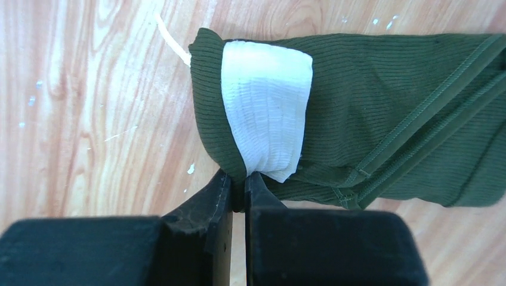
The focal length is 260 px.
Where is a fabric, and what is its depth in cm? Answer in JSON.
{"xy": [266, 70], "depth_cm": 10.5}
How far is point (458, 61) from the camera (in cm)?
13.1
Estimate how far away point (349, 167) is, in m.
0.147
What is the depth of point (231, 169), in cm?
12.5
